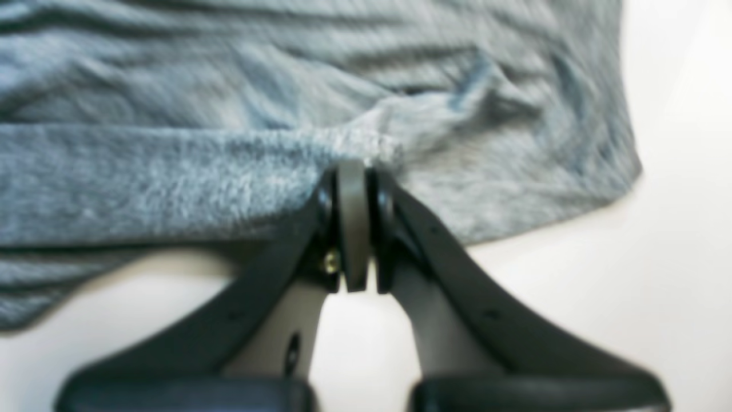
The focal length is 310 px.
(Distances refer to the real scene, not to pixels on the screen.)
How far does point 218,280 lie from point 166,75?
100mm

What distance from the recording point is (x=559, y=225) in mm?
200

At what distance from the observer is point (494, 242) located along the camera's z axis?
19.0cm

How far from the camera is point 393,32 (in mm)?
177

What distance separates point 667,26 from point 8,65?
389mm

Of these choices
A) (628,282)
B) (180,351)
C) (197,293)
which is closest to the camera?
(180,351)

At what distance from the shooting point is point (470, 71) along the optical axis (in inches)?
7.12

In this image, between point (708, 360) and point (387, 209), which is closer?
point (387, 209)

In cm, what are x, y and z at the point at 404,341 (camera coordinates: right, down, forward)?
(2.1, 7.6, 17.6)

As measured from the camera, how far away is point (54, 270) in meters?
0.132

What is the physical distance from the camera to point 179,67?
0.148 meters

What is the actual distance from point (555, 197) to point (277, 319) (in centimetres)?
19.2

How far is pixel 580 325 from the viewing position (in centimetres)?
20.2

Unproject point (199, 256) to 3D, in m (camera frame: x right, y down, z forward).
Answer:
(-0.082, 0.025, 0.154)

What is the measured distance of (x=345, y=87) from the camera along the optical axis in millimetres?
167

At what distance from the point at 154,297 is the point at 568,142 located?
251 millimetres

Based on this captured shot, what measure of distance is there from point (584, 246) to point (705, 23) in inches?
8.02

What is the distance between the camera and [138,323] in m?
0.149

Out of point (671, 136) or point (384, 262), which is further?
point (671, 136)

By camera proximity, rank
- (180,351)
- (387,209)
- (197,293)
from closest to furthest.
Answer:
1. (180,351)
2. (387,209)
3. (197,293)

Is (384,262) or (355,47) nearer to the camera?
(384,262)

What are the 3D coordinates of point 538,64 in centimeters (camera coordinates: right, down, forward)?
(10.8, -9.0, 19.7)

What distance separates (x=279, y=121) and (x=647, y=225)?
0.252 m
